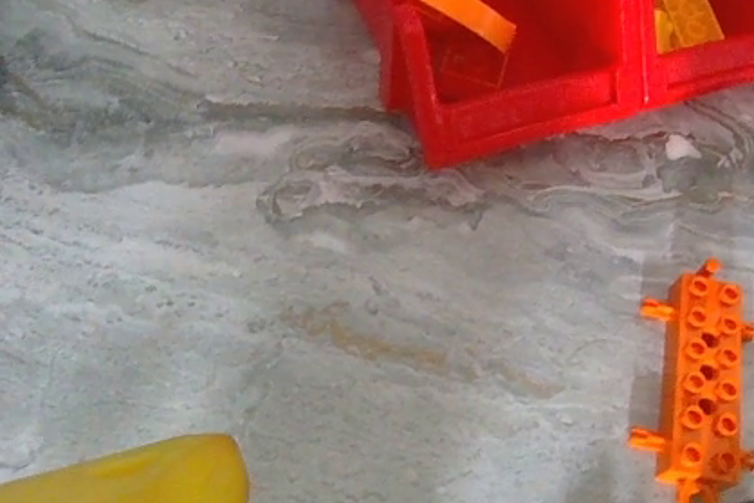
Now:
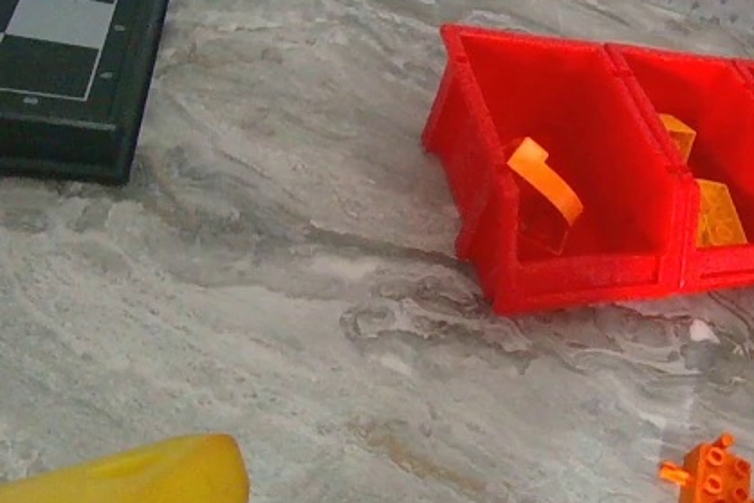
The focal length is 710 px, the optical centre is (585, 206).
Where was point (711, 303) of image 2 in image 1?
[689, 114]
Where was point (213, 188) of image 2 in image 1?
[82, 77]
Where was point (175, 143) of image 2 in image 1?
[26, 30]
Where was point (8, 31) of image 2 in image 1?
out of view
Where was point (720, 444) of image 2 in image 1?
[705, 272]
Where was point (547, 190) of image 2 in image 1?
[462, 15]
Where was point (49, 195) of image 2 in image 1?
out of view
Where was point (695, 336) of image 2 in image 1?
[672, 154]
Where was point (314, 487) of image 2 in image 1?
[253, 389]
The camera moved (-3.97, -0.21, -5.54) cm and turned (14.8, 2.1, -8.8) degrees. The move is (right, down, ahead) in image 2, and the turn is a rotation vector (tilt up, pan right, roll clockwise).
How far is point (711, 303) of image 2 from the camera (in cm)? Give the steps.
Same point in image 1: (689, 114)
Lens distortion: small
With the camera's turn undone = (689, 114) rotated by (-14.8, -2.1, 8.8) degrees = (661, 313)
Disparity in x = 661 - 711 = -50 px
Pixels from centre = 661 - 585 = 76 px
Depth = (focal length · move right - pixels from centre · move ahead) / disparity = (710 · (-3.97) - 76 · (-5.54)) / (-50) = (-2818.7 - (-421.04)) / (-50) = -2397.66 / (-50) = 48.0 cm
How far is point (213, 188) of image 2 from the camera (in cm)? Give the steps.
Same point in image 1: (82, 77)
Lens distortion: too large to triangulate
Estimated depth ≈ 38.7 cm
